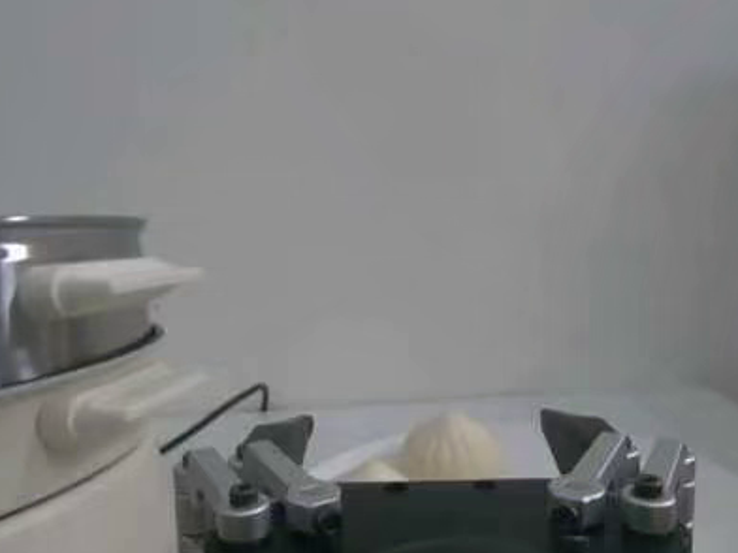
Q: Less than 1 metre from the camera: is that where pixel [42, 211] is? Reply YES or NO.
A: YES
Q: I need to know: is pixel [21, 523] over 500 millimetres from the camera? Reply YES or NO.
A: NO
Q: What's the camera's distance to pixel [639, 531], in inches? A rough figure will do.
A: Pixel [639, 531] sits about 5 inches away.
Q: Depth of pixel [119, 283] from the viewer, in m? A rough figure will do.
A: Close to 0.30 metres.
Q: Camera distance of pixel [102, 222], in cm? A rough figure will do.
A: Approximately 36 centimetres.
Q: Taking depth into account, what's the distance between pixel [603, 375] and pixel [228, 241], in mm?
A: They're about 480 millimetres apart.
